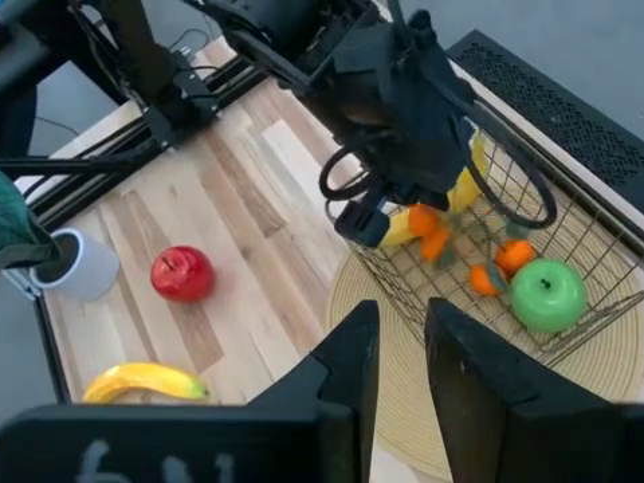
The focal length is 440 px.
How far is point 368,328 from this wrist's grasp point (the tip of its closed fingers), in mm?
25

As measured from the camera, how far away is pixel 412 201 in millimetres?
403

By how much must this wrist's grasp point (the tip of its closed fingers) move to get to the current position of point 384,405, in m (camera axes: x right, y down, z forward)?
(0.056, 0.178, 0.403)

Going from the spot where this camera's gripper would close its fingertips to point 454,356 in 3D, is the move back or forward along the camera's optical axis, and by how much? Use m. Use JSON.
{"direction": "back", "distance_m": 0.031}

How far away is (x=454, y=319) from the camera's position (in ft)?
0.29

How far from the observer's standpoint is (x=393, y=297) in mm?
553

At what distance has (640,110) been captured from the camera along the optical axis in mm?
1444

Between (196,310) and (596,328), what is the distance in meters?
0.52

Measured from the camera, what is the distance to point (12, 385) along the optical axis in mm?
1822

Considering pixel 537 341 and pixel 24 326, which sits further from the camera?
pixel 24 326

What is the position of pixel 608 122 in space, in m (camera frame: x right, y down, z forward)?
(0.600, -0.249, 0.853)

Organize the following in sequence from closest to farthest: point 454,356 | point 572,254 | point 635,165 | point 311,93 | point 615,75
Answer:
point 454,356
point 311,93
point 572,254
point 635,165
point 615,75

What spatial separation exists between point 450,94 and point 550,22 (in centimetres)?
187.9

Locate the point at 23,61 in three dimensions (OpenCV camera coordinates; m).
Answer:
(-0.632, -0.384, 0.965)

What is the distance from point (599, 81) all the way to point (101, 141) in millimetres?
1674

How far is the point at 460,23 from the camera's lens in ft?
6.18

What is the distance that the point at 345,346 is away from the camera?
7.7 centimetres

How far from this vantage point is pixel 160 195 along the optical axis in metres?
0.77

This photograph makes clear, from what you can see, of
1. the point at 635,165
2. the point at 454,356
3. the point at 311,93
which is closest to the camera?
the point at 454,356

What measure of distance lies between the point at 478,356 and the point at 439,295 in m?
0.49

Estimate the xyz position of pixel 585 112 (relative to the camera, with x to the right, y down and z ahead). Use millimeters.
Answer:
(567, -279, 882)

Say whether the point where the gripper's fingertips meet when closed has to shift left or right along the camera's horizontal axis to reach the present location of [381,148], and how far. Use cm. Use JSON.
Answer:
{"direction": "right", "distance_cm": 3.1}

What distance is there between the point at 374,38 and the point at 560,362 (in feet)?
1.32

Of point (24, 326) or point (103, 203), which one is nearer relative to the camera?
point (103, 203)

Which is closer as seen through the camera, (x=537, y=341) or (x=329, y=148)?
(x=537, y=341)

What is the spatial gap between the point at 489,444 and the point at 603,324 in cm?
47.3

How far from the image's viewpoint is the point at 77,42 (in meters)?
1.01
